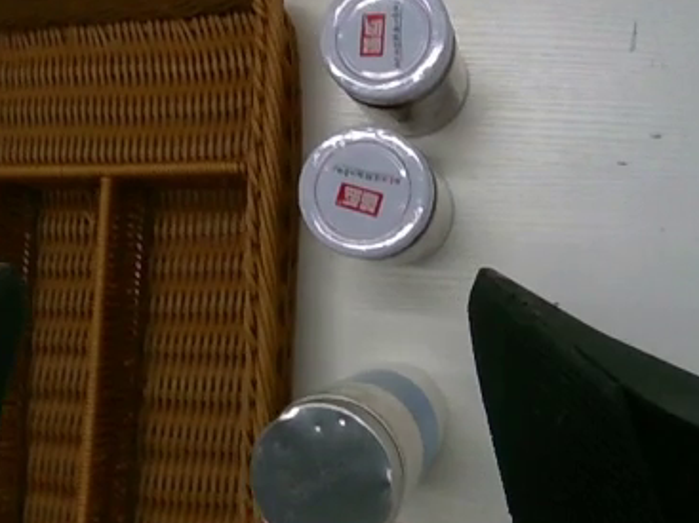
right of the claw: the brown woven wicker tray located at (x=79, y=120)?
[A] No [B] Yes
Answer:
A
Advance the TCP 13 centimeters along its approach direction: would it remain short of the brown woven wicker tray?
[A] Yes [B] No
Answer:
A
